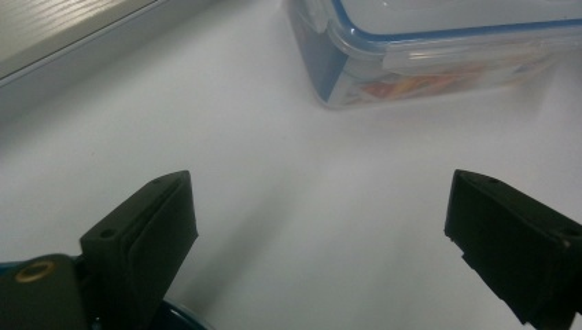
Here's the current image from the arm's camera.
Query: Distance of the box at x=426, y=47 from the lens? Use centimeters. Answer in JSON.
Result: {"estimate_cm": 15}
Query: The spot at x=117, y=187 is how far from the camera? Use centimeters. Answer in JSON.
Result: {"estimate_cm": 16}
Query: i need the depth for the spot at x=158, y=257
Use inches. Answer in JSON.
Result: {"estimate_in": 3}
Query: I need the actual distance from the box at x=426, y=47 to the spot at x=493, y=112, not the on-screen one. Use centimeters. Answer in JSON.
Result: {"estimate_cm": 11}
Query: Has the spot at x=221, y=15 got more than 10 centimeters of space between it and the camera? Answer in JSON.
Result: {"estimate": true}
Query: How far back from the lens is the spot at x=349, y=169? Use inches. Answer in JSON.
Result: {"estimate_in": 7}
